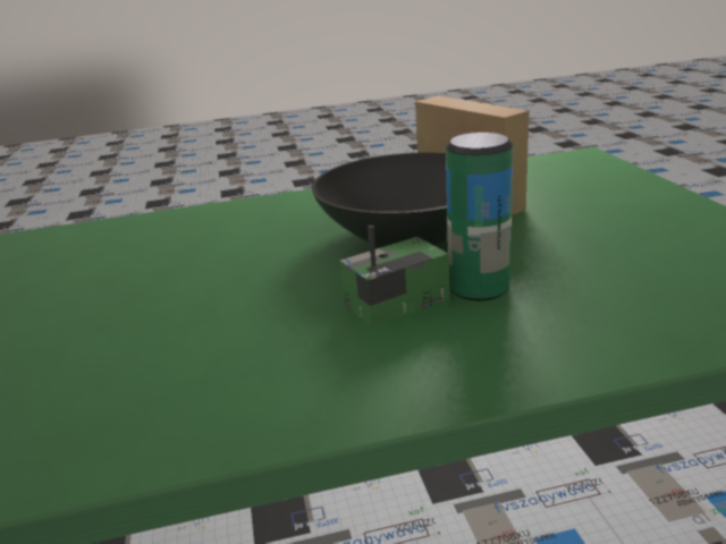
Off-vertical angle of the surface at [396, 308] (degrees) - 0 deg
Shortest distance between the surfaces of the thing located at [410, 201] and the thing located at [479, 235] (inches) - 0.8 in
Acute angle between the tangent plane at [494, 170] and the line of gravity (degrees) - 0 deg
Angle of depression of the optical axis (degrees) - 26 deg
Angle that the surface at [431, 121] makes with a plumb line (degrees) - 0 deg
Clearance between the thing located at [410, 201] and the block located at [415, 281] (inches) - 0.7 in
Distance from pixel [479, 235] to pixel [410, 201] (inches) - 8.9 in
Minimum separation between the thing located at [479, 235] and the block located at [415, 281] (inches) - 0.2 in
